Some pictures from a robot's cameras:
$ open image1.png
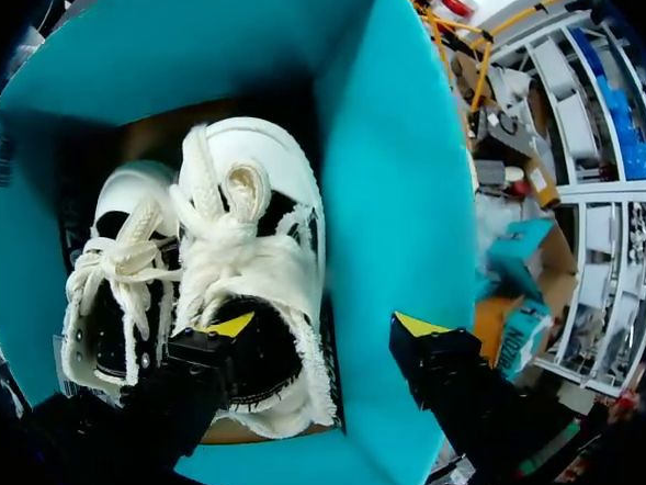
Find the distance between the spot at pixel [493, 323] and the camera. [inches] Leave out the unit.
30.4
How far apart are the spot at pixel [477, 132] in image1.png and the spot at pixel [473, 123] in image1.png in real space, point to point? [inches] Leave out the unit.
3.9
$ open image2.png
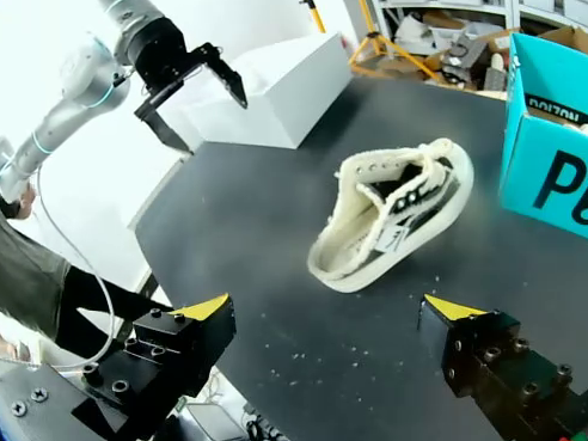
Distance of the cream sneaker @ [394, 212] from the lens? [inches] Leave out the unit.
9.5
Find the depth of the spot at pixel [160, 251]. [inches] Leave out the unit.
21.2
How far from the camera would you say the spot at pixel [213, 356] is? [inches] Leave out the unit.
3.5
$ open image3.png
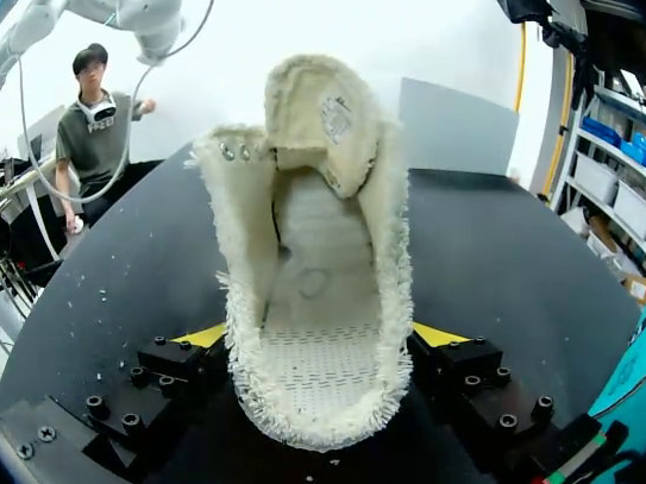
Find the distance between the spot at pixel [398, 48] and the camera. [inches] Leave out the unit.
47.1
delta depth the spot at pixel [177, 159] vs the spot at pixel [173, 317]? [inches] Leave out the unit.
10.5
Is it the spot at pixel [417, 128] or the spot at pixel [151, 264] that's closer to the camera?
spot at pixel [151, 264]
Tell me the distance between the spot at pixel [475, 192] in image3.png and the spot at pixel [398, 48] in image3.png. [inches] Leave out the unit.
58.3
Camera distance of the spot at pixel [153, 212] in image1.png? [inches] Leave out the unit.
4.9
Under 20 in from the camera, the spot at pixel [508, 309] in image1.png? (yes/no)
no
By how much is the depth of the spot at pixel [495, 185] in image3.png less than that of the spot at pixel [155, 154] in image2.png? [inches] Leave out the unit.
41.2
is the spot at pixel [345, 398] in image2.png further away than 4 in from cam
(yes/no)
yes
